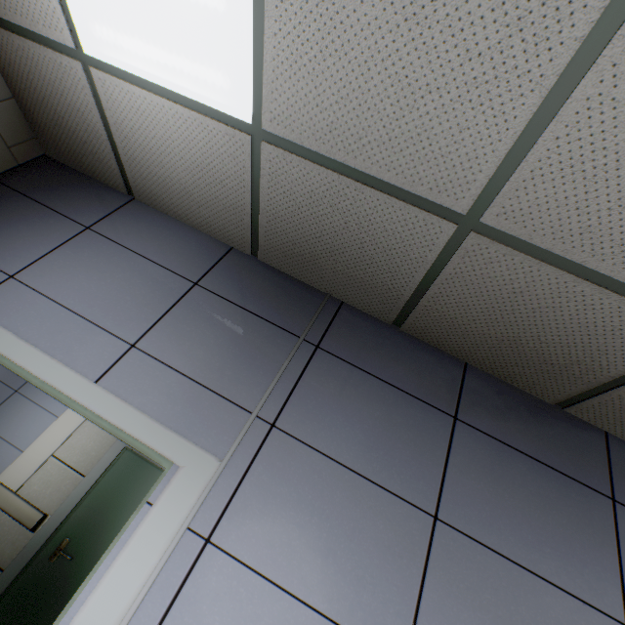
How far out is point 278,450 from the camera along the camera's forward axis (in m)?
1.41

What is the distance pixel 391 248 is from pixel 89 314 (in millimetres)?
1589

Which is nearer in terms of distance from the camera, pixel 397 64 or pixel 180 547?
pixel 397 64

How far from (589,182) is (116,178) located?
8.29 feet

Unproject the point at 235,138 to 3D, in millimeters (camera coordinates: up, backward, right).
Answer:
(824, -1477, -362)

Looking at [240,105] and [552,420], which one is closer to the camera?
[240,105]

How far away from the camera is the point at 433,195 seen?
4.11 ft

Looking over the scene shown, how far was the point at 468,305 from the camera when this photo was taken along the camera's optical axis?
5.09 ft

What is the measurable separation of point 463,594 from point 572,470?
0.86m

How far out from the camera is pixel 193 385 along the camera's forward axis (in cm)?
152

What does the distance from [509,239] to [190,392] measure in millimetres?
1547

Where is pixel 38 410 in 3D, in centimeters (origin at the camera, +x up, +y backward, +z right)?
(-132, -419, -367)

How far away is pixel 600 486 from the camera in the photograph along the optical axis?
5.09 ft

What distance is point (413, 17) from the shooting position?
92 centimetres

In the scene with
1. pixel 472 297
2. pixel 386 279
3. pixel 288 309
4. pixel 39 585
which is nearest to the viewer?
pixel 472 297

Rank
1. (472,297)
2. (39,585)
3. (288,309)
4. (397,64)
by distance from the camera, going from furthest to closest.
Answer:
1. (39,585)
2. (288,309)
3. (472,297)
4. (397,64)

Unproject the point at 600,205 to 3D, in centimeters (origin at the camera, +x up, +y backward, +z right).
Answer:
(35, -103, 95)

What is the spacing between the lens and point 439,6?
88 centimetres

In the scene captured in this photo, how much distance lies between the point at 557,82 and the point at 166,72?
150 cm

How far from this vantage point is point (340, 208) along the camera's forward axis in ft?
4.89

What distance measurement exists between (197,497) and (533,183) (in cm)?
171

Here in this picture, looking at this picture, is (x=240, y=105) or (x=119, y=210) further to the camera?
(x=119, y=210)

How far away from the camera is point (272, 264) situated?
201cm
